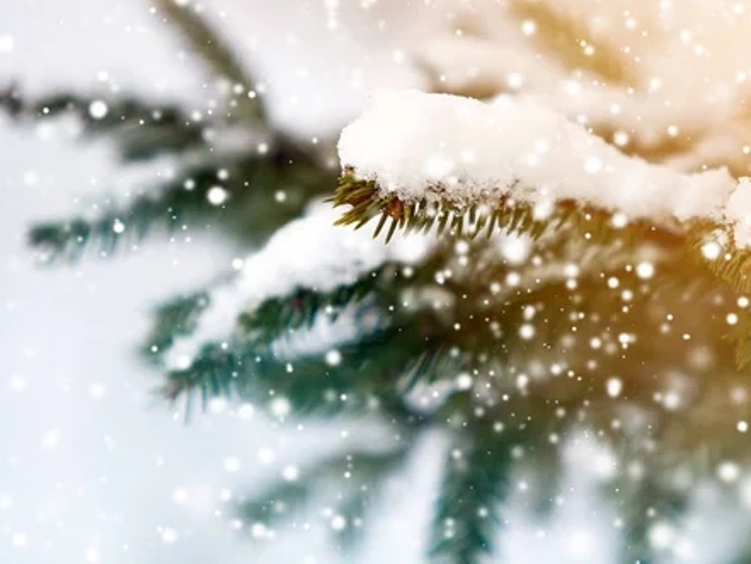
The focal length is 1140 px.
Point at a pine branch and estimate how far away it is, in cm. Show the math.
Position in the image: (193, 207)
Opposite edges: (33, 244), (329, 172)
Size in the image = sqrt((329 - 33)^2 + (244 - 172)^2) = 305 px
Actual size: about 11.0 cm
Depth = focal length * actual size / size in the image = 1140 * 11.0 / 305 = 41.1 cm
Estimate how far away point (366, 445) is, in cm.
44.7
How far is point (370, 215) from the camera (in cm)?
26.7
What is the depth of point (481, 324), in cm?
37.6
